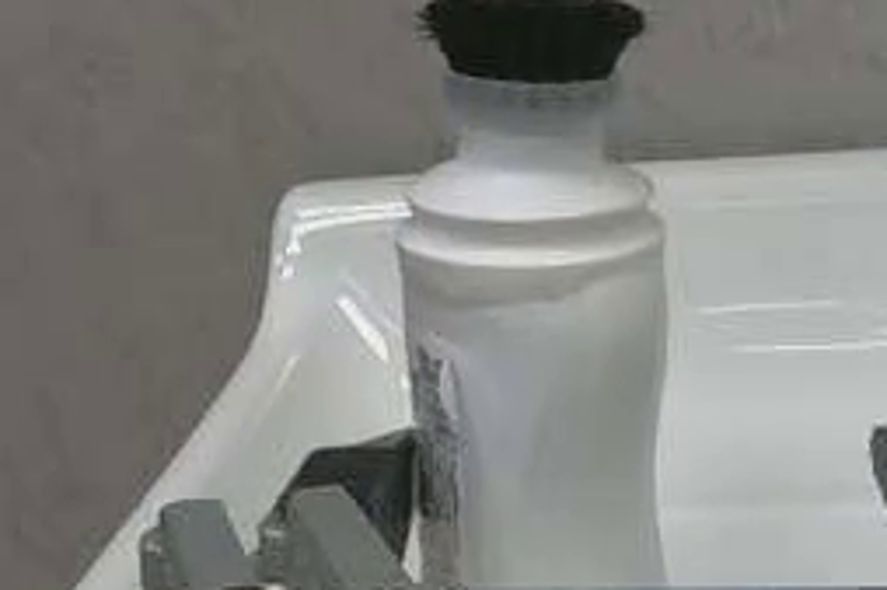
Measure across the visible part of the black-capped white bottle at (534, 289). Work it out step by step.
Actual span ≈ 3.8 cm
Endpoints: (403, 289), (665, 289)
Apparent span = 665 − 403 = 262 px
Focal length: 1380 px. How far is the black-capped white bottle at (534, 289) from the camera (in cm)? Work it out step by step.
Depth = focal length × actual span ÷ apparent span = 1380 × 3.8 ÷ 262 = 20.0 cm
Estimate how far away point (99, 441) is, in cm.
46.5
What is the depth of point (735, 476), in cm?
35.1
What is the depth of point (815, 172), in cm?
40.1
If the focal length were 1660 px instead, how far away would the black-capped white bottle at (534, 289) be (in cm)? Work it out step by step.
Depth = focal length × actual span ÷ apparent span = 1660 × 3.8 ÷ 262 = 24.1 cm
